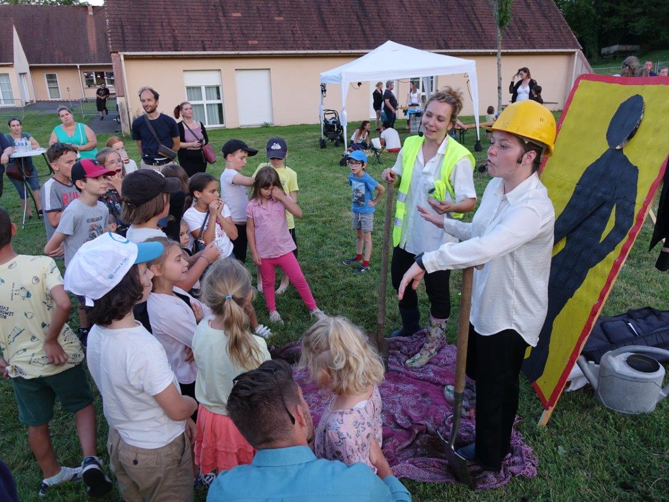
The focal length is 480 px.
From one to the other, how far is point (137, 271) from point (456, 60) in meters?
13.0

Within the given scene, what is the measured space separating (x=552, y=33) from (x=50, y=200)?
25.2 m

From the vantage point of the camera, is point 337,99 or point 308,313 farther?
point 337,99

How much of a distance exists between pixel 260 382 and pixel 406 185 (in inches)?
104

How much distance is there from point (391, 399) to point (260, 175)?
2.38 meters

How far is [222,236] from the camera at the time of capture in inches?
176

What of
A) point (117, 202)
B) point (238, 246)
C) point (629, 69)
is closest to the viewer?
point (117, 202)

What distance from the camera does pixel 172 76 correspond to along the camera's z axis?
19197 millimetres

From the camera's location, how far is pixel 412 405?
3725 mm

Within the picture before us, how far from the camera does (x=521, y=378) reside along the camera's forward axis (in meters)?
3.98

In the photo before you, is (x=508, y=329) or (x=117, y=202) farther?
(x=117, y=202)

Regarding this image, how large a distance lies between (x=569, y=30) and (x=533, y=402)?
2546cm

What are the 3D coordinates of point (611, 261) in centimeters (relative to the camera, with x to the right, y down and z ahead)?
(178, 7, 306)

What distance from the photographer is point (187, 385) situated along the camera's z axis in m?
3.19

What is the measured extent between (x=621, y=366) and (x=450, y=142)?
209cm

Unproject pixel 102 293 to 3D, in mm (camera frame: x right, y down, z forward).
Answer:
(-1032, 189, 2149)

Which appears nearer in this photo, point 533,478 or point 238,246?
point 533,478

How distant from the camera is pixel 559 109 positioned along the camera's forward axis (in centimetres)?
2353

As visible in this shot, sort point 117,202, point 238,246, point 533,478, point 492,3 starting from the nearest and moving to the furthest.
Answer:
point 533,478 → point 117,202 → point 238,246 → point 492,3

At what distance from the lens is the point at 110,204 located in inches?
171

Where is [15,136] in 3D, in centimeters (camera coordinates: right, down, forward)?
(-558, -201, 846)

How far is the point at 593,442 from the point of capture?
3200mm

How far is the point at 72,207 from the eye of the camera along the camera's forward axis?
3848 millimetres
